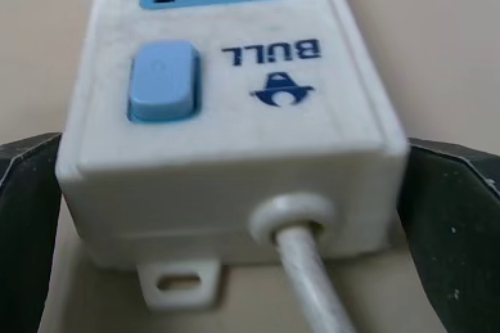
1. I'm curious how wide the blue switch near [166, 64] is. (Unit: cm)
about 1.1 cm
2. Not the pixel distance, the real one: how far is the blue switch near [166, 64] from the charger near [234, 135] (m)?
about 0.018 m
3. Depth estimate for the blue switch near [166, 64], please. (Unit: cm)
about 8.8 cm
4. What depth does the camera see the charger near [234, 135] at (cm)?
about 7.9 cm
